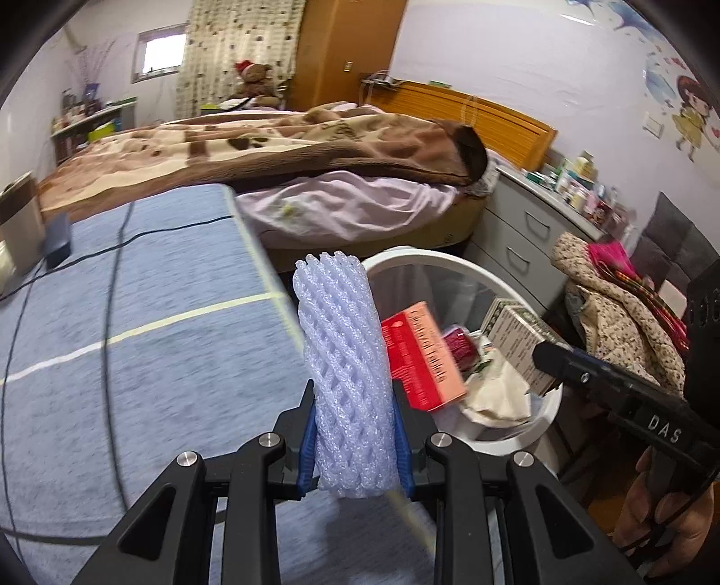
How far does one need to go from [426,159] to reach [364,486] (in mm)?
894

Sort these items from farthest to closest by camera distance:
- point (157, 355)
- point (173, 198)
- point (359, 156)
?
point (359, 156) → point (173, 198) → point (157, 355)

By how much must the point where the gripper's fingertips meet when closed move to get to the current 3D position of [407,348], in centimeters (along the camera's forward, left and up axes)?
(13.3, -4.9, 0.3)

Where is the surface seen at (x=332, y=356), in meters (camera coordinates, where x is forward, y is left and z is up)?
(0.109, 0.010, -0.016)

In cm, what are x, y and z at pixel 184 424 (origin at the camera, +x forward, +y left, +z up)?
(14.4, 11.1, -7.0)

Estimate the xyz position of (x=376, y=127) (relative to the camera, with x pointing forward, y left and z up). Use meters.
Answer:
(0.852, -0.074, 0.698)

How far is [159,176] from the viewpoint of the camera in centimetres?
49.1

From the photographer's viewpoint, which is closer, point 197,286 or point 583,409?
point 197,286

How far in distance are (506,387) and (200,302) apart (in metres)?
0.311

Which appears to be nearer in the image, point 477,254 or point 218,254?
point 218,254

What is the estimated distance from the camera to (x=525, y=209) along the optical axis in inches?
27.70

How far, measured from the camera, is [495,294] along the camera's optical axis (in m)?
0.319

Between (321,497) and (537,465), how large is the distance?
0.121 meters

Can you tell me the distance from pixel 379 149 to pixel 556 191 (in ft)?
2.223

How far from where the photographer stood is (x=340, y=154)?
1.985 feet

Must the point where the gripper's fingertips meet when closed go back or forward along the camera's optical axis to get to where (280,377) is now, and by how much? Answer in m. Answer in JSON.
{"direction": "forward", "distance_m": 0.053}

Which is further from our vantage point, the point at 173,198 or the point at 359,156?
the point at 359,156

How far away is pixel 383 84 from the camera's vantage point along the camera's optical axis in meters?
1.377

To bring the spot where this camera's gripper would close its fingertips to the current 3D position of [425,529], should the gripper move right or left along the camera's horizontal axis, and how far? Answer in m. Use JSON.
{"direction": "right", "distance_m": 0.042}

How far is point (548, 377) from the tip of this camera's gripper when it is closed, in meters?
0.120

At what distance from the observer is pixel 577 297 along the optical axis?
47.9 centimetres

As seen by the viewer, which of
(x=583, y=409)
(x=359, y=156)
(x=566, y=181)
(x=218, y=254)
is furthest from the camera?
(x=583, y=409)

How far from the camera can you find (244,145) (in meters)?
0.708

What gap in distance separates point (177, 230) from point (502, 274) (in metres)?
0.924

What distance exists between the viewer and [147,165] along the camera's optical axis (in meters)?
0.552

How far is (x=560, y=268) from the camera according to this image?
54.5cm

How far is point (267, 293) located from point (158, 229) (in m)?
0.193
